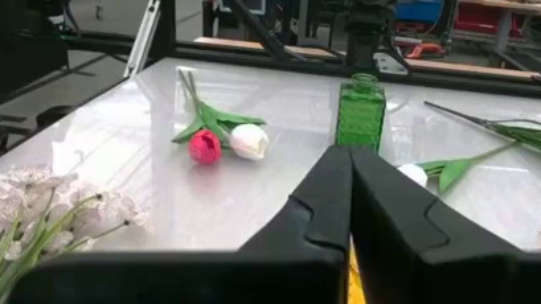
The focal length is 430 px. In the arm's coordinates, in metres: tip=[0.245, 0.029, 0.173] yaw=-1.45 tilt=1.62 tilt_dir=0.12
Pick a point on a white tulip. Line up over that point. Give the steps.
White tulip: at (249, 139)
Where the gripper would land: below the picture
Error right in the picture ≈ -0.064 m
Error up in the picture ≈ 0.311 m
Picture right, in the arm's axes = (cos(yaw), sin(yaw)) = (cos(-1.45), sin(-1.45)) = (0.121, -0.993)
Picture up, in the arm's axes = (-sin(yaw), cos(yaw)) = (0.993, 0.121)
Move = error right × picture right + error up × picture up = -0.064 × (0.121, -0.993) + 0.311 × (0.993, 0.121) = (0.301, 0.101) m
Goal = tip + move = (0.245, 0.029) + (0.301, 0.101) = (0.546, 0.130) m
Length of the move = √(0.301² + 0.101²) = 0.317 m
Already lined up (within 0.02 m)? 0.317 ≥ 0.02, so no
